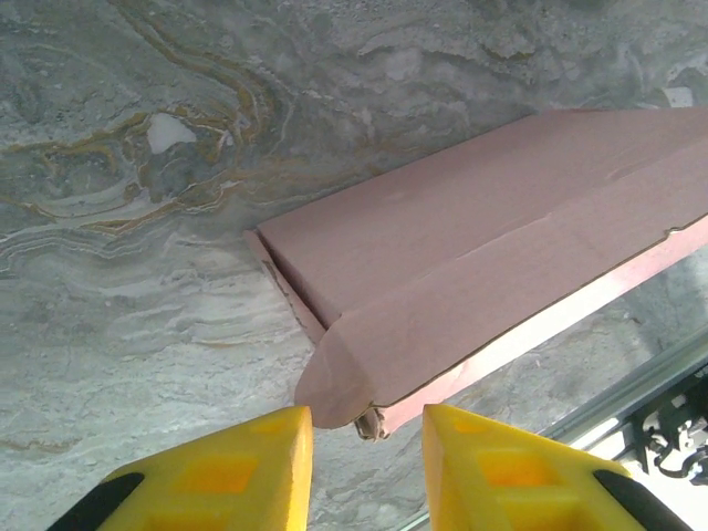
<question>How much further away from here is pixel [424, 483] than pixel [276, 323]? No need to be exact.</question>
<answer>6 cm</answer>
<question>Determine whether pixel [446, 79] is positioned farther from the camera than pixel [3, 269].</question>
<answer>Yes</answer>
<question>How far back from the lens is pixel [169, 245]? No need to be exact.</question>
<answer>22 cm</answer>
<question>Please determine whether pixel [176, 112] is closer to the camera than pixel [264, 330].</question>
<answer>Yes</answer>
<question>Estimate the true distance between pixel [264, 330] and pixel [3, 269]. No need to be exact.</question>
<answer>13 cm</answer>
